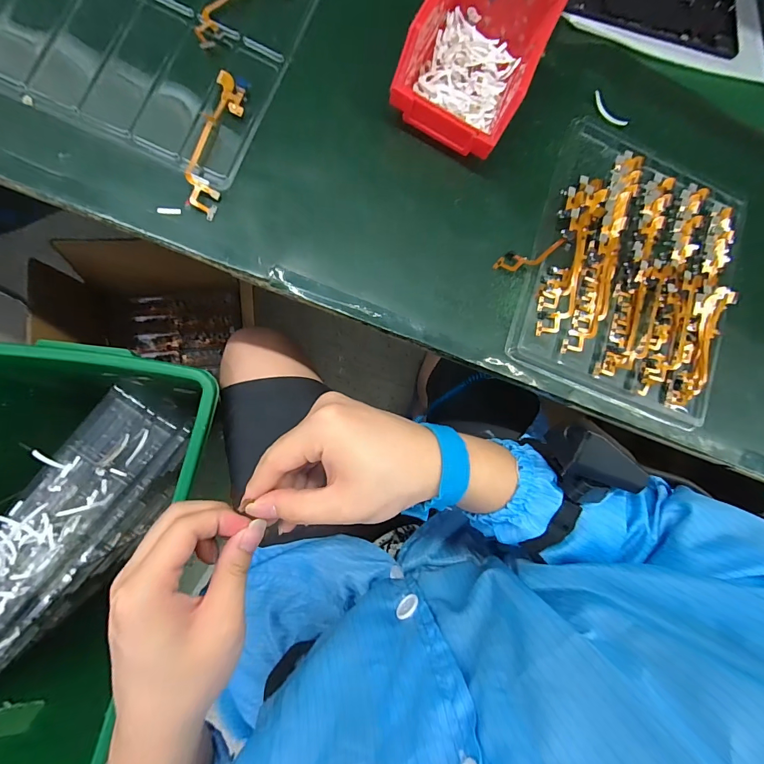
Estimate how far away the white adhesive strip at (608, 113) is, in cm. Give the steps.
Edges: (593, 93), (626, 126)
True size ≈ 5.0 cm
Size in pixels = sqrt((626 - 593)^2 + (126 - 93)^2) = 47 px
Focal length ≈ 380 px
Depth = focal length * true size / size in pixels = 380 * 5.0 / 47 = 40.4 cm
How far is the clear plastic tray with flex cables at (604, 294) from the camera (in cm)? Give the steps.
Edges: (669, 163), (578, 389)
True size ≈ 24.9 cm
Size in pixels = sqrt((669 - 578)^2 + (389 - 163)^2) = 244 px
Depth = focal length * true size / size in pixels = 380 * 24.9 / 244 = 38.8 cm
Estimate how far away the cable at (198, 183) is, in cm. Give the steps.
Edges: (232, 75), (195, 209)
True size ≈ 11.8 cm
Size in pixels = sqrt((232 - 195)^2 + (209 - 75)^2) = 139 px
Depth = focal length * true size / size in pixels = 380 * 11.8 / 139 = 32.3 cm
